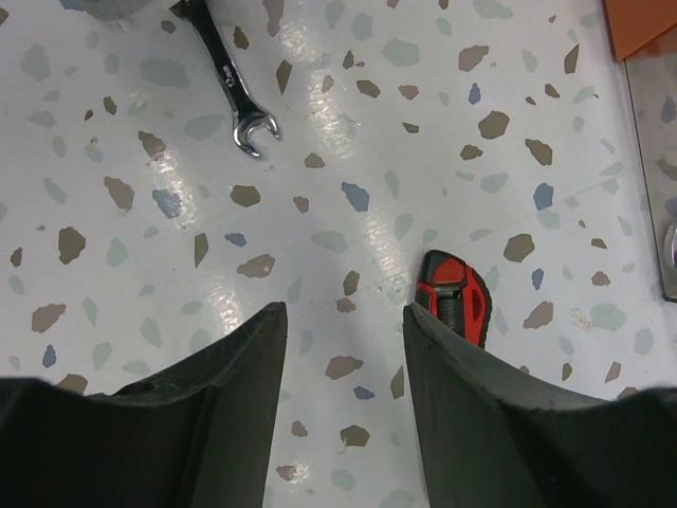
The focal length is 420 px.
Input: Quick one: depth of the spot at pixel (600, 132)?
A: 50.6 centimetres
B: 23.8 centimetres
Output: B
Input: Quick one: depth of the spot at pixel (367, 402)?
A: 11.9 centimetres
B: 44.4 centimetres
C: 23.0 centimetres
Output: C
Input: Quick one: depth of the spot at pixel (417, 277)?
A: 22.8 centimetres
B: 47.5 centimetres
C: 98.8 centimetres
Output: A
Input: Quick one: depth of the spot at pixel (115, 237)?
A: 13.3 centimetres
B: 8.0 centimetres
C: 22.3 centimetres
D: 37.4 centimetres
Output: C
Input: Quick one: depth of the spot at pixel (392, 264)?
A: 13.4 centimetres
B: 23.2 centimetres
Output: B
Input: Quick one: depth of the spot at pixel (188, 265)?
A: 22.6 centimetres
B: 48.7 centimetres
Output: A
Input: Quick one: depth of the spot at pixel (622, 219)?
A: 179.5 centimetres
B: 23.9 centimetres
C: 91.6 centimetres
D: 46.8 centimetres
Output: B
